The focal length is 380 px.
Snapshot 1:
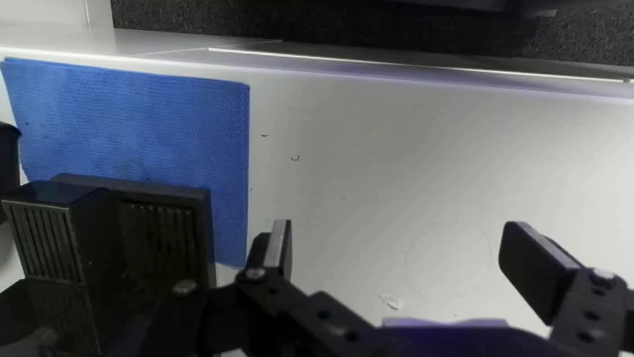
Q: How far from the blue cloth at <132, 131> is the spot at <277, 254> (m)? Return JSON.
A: {"answer_m": 0.320}
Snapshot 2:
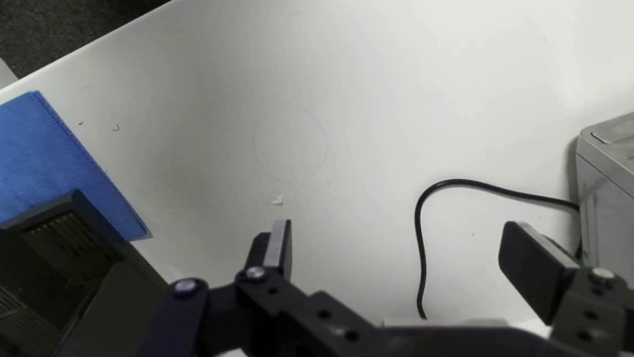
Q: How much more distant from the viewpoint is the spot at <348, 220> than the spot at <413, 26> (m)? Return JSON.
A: {"answer_m": 0.114}
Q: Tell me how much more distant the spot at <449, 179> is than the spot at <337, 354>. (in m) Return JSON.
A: {"answer_m": 0.364}
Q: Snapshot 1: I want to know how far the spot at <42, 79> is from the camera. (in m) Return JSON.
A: {"answer_m": 0.385}
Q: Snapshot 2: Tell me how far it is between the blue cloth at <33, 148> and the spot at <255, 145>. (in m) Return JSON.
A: {"answer_m": 0.244}
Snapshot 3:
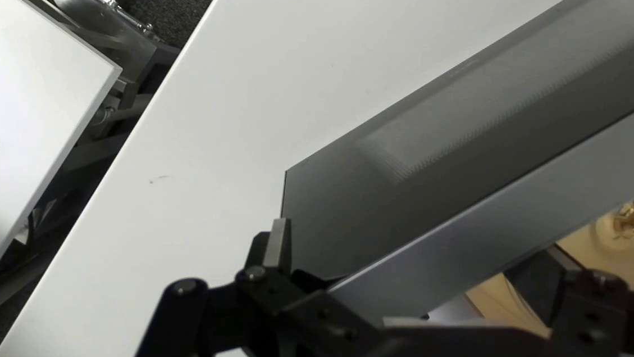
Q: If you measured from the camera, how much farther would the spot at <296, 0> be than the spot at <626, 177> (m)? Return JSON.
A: {"answer_m": 0.216}
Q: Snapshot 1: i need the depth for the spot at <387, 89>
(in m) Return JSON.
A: {"answer_m": 0.337}
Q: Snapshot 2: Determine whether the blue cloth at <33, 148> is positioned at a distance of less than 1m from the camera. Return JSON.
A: {"answer": true}
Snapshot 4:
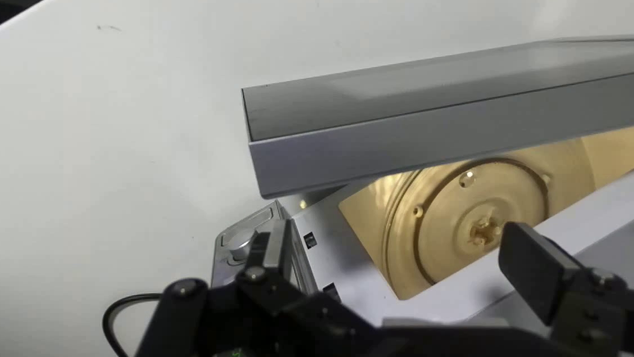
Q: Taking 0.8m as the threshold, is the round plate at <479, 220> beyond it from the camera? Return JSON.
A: {"answer": false}
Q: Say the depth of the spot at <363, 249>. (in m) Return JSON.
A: {"answer_m": 0.317}
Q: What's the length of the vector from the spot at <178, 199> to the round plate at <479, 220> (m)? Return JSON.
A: {"answer_m": 0.345}
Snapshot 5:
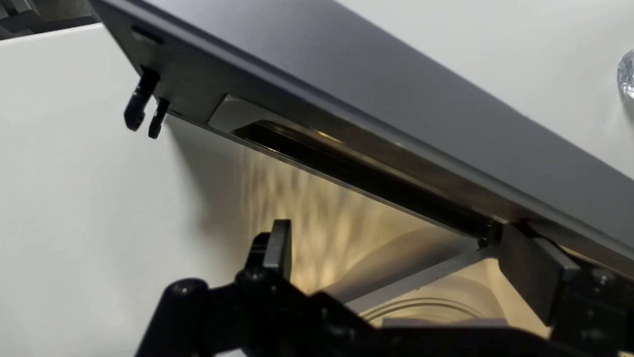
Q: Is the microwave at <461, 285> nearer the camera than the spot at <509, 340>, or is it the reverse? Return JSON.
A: {"answer": "spot at <509, 340>"}
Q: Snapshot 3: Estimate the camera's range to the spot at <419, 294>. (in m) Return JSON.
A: {"answer_m": 0.139}
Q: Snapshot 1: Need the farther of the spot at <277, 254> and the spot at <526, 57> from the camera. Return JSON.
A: {"answer": "spot at <526, 57>"}
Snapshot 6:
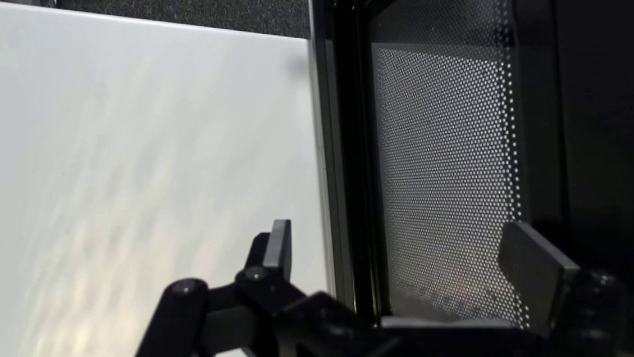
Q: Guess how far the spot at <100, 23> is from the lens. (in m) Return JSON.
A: {"answer_m": 0.285}
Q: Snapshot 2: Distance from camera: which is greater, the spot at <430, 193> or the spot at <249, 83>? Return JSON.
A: {"answer": "spot at <430, 193>"}
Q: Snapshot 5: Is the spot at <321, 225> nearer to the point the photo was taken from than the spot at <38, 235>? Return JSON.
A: {"answer": false}
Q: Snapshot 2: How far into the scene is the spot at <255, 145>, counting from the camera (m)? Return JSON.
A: {"answer_m": 0.422}
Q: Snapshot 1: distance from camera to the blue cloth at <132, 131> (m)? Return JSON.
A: {"answer_m": 0.389}
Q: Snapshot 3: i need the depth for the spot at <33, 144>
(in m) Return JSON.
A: {"answer_m": 0.506}
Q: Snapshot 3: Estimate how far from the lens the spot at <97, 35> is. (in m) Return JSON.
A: {"answer_m": 0.804}
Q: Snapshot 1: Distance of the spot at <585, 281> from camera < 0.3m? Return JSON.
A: {"answer": true}
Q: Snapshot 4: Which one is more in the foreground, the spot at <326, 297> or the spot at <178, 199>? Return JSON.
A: {"answer": "spot at <326, 297>"}
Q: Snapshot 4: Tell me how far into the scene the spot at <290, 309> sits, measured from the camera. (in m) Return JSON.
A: {"answer_m": 0.092}
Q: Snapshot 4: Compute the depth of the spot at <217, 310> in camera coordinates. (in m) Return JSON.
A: {"answer_m": 0.109}
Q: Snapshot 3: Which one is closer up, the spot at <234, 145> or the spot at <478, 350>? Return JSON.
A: {"answer": "spot at <478, 350>"}
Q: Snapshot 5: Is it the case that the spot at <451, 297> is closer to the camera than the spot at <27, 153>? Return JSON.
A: {"answer": false}
